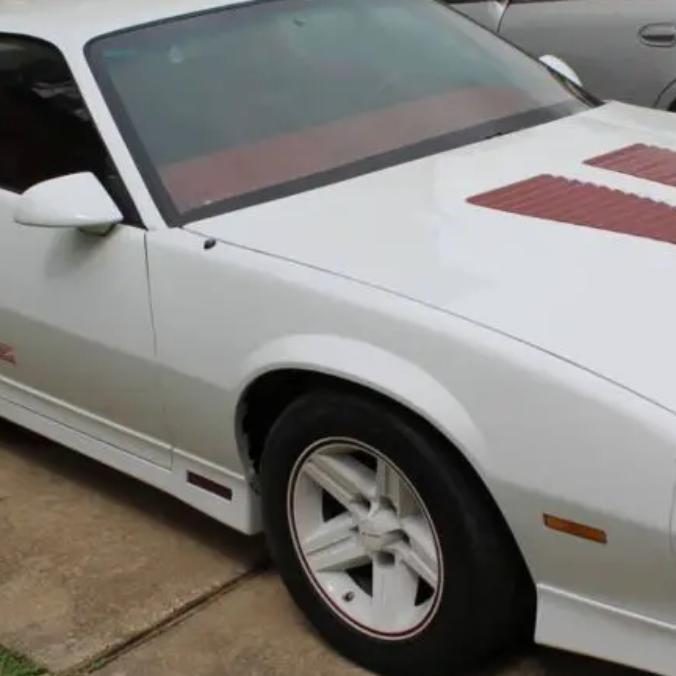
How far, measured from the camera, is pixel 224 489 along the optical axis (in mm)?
3692

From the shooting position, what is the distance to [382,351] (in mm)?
3087

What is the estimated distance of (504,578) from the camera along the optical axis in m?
3.03

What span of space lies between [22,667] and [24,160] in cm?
150

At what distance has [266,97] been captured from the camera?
4075mm

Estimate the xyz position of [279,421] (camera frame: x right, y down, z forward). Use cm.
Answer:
(-14, 20, 337)

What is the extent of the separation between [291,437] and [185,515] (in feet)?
3.57

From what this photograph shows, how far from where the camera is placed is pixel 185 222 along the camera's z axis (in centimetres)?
366

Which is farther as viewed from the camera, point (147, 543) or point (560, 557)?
point (147, 543)

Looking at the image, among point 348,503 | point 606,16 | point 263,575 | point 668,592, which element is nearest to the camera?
point 668,592

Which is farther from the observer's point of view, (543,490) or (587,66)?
(587,66)

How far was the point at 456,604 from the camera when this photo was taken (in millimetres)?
3067

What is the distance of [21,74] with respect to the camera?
14.1ft

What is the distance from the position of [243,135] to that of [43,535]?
1327mm

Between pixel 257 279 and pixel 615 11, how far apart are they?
146 inches

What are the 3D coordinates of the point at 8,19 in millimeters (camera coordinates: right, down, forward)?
(-1016, -983, 4443)

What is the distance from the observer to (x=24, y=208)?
371 cm

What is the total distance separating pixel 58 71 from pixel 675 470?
7.44ft

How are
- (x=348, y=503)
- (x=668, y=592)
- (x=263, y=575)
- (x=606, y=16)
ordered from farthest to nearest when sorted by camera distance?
1. (x=606, y=16)
2. (x=263, y=575)
3. (x=348, y=503)
4. (x=668, y=592)

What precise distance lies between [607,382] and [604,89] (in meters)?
4.03

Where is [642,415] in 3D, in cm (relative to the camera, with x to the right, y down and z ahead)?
(57, 15, 268)

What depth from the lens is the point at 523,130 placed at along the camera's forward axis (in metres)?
4.17

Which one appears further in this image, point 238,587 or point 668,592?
point 238,587
